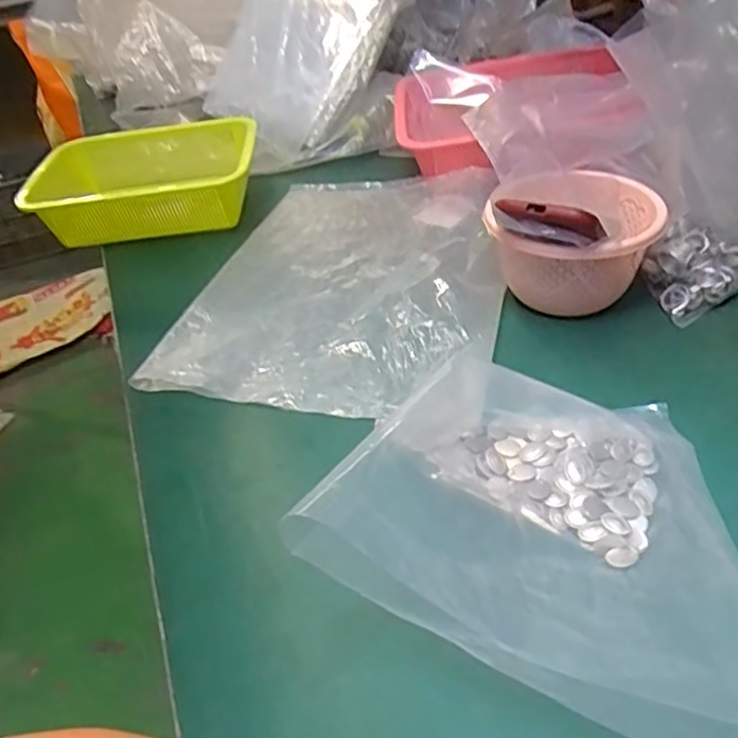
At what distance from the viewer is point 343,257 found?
2.289 feet

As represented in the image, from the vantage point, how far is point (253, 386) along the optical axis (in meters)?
0.557

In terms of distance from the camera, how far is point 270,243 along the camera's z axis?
2.400 feet

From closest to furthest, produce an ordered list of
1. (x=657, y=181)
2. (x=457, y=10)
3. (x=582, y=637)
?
(x=582, y=637)
(x=657, y=181)
(x=457, y=10)

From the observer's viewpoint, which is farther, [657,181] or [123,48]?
[123,48]

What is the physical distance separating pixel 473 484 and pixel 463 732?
156 mm

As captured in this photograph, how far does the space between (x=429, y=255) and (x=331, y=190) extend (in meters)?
0.221

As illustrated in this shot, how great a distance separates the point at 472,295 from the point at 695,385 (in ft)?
0.664

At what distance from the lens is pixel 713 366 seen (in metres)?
0.521

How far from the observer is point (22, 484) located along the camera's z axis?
1.535m

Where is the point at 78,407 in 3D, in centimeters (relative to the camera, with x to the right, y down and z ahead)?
(-75.6, 10.1, 170.1)

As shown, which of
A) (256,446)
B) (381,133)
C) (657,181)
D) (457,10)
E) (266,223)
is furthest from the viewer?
(457,10)

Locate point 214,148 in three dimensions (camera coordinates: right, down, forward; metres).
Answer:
(-0.214, -0.305, 0.904)

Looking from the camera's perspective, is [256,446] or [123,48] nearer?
[256,446]

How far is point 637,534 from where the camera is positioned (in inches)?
15.77

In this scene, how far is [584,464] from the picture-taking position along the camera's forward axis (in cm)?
44.4

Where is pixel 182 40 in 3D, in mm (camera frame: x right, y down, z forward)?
(-256, -451, 897)

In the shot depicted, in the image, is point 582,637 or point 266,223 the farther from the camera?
point 266,223

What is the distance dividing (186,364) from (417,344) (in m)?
0.204

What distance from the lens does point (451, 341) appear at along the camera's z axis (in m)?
0.553

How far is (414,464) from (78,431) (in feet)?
4.737

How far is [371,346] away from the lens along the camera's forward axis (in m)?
0.580

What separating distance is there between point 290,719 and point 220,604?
8.8cm
